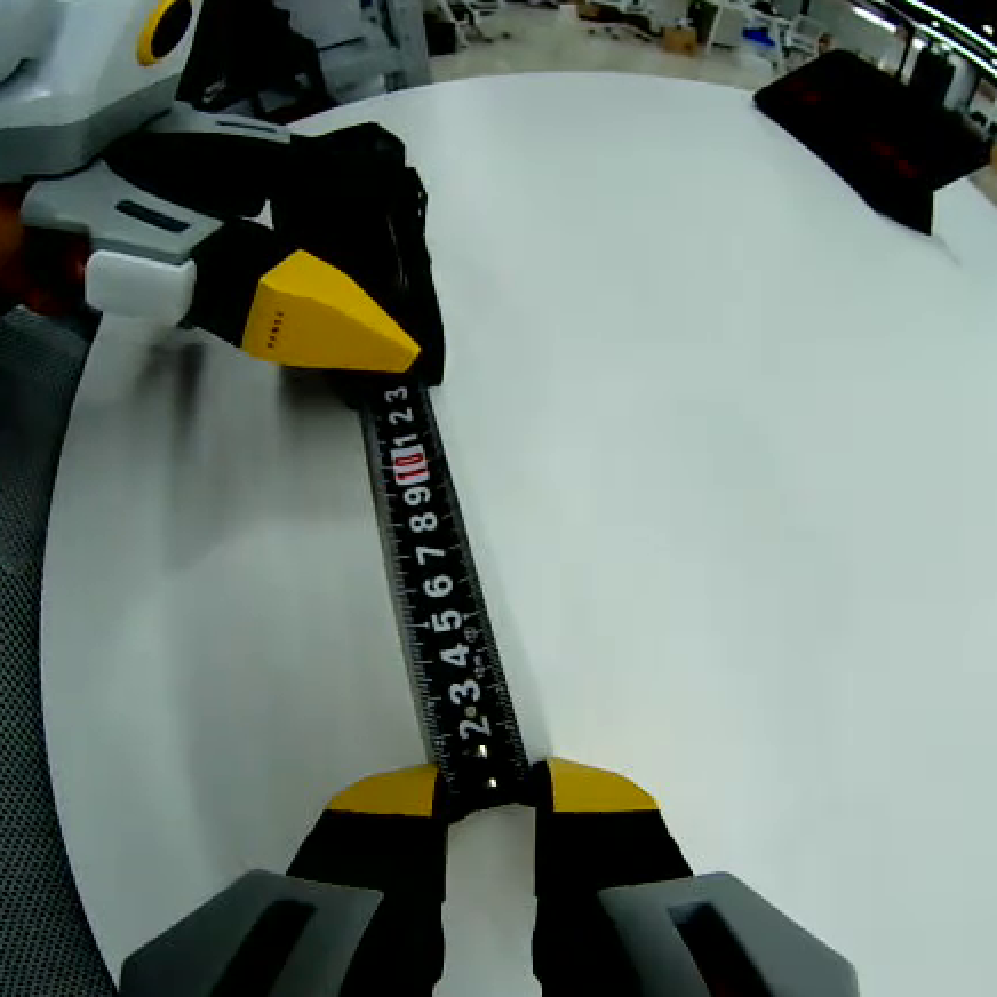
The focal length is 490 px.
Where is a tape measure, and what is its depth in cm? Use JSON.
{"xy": [465, 705], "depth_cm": 10.9}
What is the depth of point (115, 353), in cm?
20.3
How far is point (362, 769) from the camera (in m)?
0.13
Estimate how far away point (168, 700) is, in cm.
13.5
